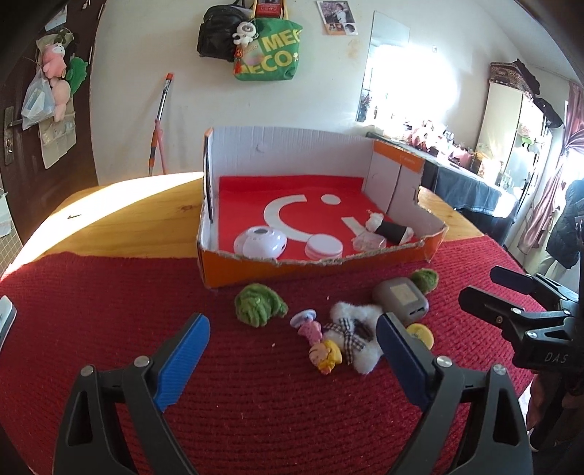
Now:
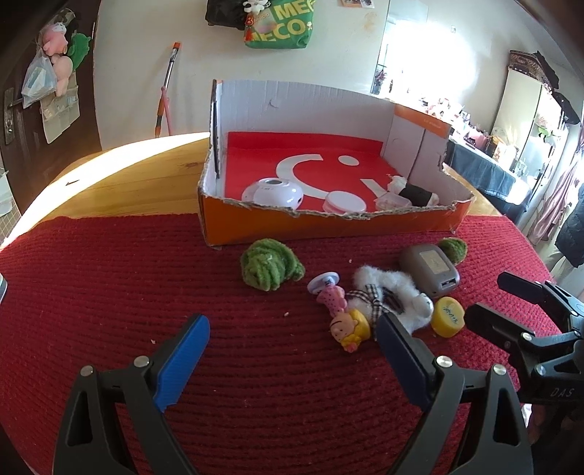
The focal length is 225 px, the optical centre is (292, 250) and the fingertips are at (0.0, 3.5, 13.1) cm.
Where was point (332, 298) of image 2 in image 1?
[310, 331]
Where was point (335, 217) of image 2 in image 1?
[310, 265]
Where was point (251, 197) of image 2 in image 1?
[241, 246]
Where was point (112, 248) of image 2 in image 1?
[121, 287]
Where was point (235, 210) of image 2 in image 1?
[228, 262]
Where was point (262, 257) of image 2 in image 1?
[252, 300]
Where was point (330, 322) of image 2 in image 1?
[309, 350]
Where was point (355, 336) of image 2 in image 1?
[329, 361]
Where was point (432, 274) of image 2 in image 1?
[401, 305]
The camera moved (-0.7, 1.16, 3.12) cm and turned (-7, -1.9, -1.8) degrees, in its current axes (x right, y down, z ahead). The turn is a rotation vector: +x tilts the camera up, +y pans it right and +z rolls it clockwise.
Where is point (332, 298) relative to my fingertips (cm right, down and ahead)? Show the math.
Match in image 1: (310, 331)
Lens distortion: small
Corrected for the turn = (310, 331) rotated by (7, 1.9, 1.8) degrees = (315, 302)
Parallax in x = 315 - 332 = -17 px
Pixels from centre = 315 - 292 = 23 px
Depth = (focal length * move right - pixels from centre * move ahead) / parallax = (225 * (-0.7) - 23 * 3.12) / (-17) = (-157.5 - 71.76) / (-17) = -229.26 / (-17) = 13.5 cm
Right of the camera = (x - centre x) * depth / focal length = (332 - 292) * 13.5 / 225 = 2.4 cm
Down from the camera = (y - centre y) * depth / focal length = (298 - 250) * 13.5 / 225 = 2.9 cm
From the fingertips = (right, down, depth) - fingertips = (2.4, 2.9, 13.5) - (0.0, 3.5, 13.1) = (2.4, -0.6, 0.4) cm
Between the fingers? maybe
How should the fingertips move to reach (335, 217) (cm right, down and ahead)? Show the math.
Match in image 1: (310, 265)
Lens distortion: small
Corrected for the turn = (310, 265) rotated by (7, 1.9, 1.8) degrees = (317, 238)
Parallax in y = 238 - 217 = 21 px
Pixels from centre = 238 - 250 = -12 px
Depth = (focal length * move down - pixels from centre * move ahead) / parallax = (225 * 1.16 - (-12) * 3.12) / 21 = (261 - (-37.44)) / 21 = 298.44 / 21 = 14.2 cm
Right of the camera = (x - centre x) * depth / focal length = (335 - 292) * 14.2 / 225 = 2.7 cm
Down from the camera = (y - centre y) * depth / focal length = (217 - 250) * 14.2 / 225 = -2.1 cm
From the fingertips = (right, down, depth) - fingertips = (2.7, -2.1, 14.2) - (0.0, 3.5, 13.1) = (2.7, -5.6, 1.1) cm
Between the fingers? no
